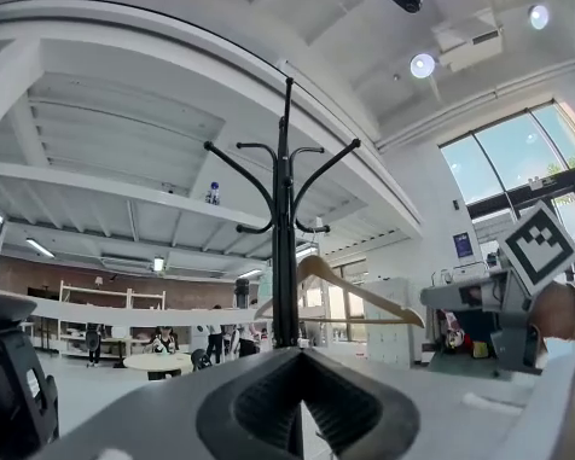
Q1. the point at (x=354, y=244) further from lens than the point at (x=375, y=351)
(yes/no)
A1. yes

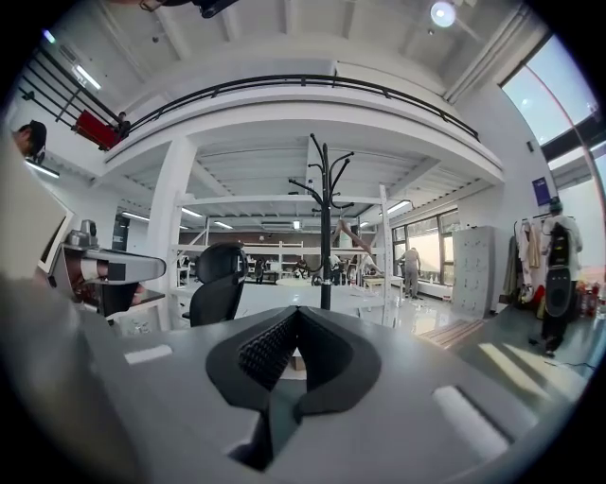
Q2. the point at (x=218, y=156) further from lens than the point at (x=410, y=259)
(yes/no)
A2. no

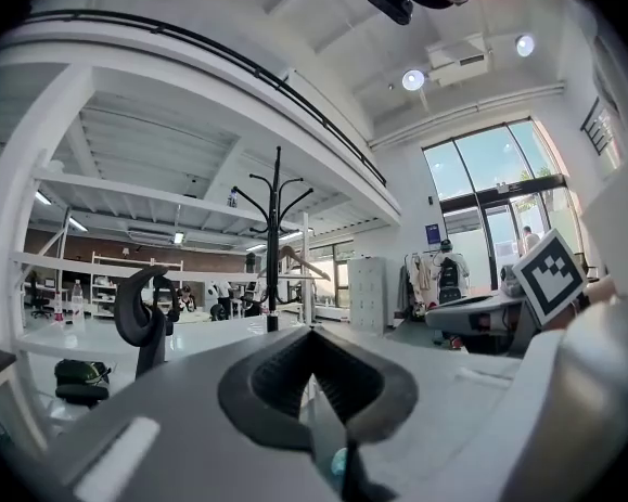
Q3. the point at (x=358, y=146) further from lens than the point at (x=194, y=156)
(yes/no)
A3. yes

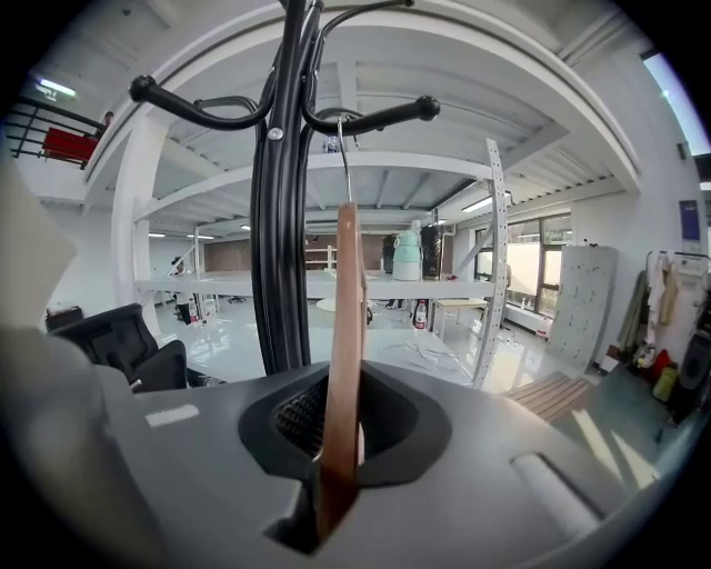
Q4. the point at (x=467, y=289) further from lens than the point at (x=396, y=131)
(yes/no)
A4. no

